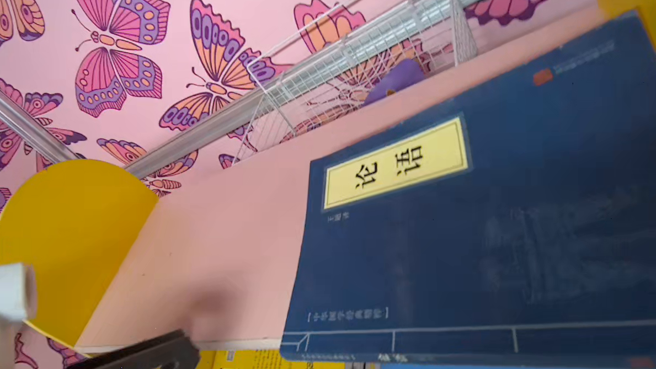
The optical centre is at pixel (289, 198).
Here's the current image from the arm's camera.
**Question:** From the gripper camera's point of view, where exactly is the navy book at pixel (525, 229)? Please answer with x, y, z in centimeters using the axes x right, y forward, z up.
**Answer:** [9.5, 14.8, -1.4]

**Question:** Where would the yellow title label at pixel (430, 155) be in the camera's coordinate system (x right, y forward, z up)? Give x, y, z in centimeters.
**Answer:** [7.7, 20.1, 1.8]

